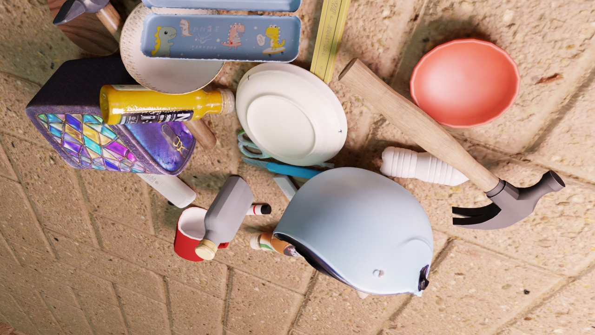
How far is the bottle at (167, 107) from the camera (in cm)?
61.6
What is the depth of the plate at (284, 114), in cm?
63.4
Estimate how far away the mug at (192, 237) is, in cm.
93.4
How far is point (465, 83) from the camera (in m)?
0.50
